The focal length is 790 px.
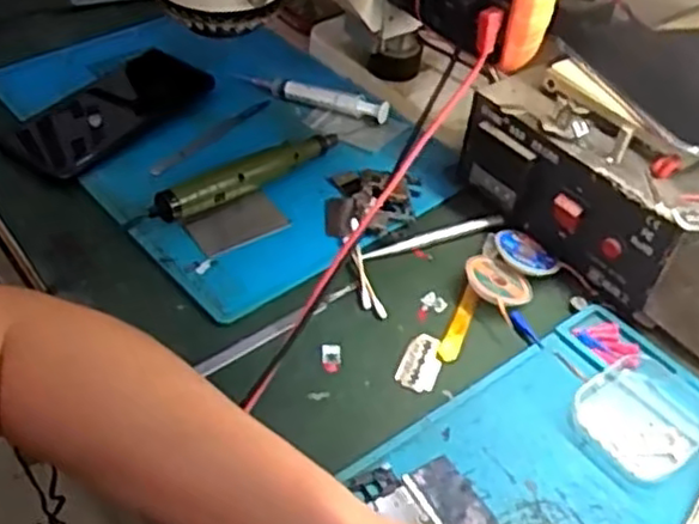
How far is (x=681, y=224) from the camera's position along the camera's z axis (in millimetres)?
449

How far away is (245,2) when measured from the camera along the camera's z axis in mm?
494

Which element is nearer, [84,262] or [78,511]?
[84,262]

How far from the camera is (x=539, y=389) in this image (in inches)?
18.24

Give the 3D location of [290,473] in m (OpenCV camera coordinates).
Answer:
(-0.026, 0.092, 0.343)

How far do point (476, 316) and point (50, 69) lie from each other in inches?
16.30

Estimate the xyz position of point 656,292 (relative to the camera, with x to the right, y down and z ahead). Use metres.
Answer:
(0.193, 0.019, 0.502)

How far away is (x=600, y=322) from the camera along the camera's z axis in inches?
19.89

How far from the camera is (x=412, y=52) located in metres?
0.67

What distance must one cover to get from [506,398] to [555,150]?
0.16 meters

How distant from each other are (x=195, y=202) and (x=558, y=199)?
0.24 metres

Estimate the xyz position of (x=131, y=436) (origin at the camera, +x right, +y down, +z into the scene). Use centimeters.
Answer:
(-10.1, 8.1, 36.1)

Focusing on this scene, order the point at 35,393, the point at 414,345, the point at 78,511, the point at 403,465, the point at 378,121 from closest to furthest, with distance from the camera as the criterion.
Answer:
1. the point at 35,393
2. the point at 403,465
3. the point at 414,345
4. the point at 378,121
5. the point at 78,511

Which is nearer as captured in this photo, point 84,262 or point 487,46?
point 487,46

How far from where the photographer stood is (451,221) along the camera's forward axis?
0.56 metres

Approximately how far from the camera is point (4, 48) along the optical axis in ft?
2.23

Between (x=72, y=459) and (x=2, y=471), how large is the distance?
0.94 meters

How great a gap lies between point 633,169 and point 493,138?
98mm

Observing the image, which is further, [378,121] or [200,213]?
[378,121]

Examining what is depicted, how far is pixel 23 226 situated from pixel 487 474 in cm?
33.5

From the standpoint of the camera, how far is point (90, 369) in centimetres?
37.7

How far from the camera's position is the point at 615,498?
41.7 cm

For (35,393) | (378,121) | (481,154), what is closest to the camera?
(35,393)
